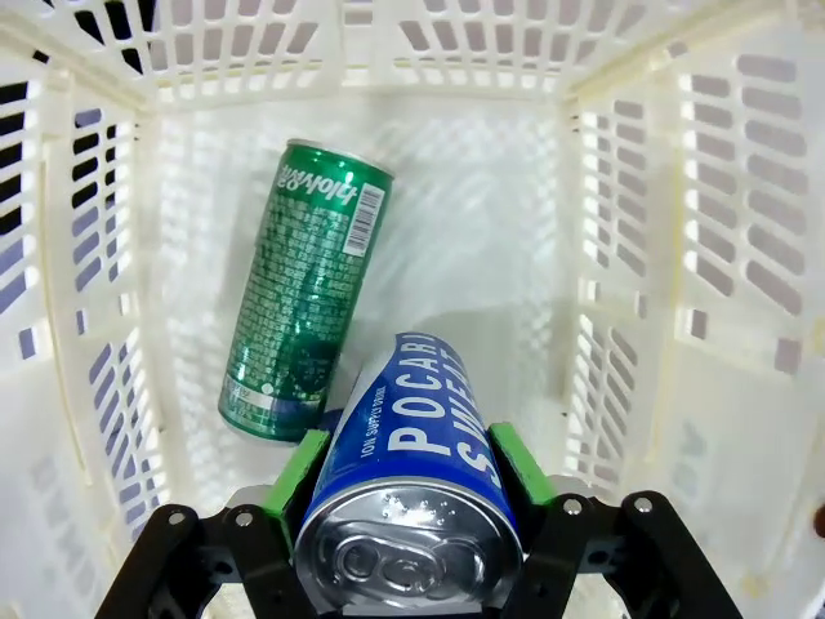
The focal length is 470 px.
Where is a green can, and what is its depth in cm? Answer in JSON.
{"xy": [330, 194], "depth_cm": 17.9}
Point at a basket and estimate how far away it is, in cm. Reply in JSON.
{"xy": [606, 226], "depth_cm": 20.9}
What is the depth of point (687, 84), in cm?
13.5
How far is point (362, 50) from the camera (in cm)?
16.6
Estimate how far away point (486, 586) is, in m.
0.10
